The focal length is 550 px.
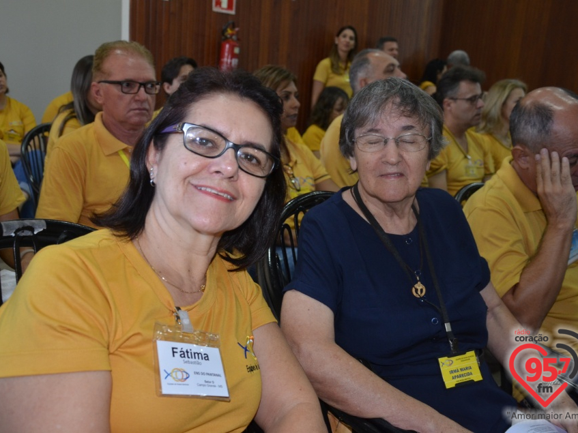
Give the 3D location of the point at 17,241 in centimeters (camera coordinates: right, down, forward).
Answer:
(-69, 6, 137)

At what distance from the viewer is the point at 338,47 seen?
752 cm

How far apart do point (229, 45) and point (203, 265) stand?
17.2 ft

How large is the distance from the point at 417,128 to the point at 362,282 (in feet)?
1.87

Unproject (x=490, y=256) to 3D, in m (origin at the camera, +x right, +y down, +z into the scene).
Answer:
(0.75, 0.15, 2.05)

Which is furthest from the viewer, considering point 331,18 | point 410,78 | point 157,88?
point 410,78

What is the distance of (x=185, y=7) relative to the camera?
5.81 m

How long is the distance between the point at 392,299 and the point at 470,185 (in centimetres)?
132

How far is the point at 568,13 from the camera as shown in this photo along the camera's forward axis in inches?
403

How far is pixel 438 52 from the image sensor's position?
997 cm

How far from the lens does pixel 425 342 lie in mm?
1665

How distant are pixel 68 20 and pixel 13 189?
336cm

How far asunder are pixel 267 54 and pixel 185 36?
1.28 meters

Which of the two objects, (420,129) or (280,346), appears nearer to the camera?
(280,346)

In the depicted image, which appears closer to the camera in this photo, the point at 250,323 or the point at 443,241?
the point at 250,323

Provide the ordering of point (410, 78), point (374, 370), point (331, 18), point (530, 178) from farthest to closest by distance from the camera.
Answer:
point (410, 78), point (331, 18), point (530, 178), point (374, 370)

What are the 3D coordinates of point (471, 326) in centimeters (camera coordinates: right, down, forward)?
(58, 35, 176)

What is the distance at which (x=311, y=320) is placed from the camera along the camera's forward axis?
1558 mm

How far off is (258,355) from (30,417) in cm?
57

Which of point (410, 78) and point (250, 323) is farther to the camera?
point (410, 78)

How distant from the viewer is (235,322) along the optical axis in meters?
1.33

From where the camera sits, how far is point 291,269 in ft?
8.91

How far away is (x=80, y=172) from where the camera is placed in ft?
8.29
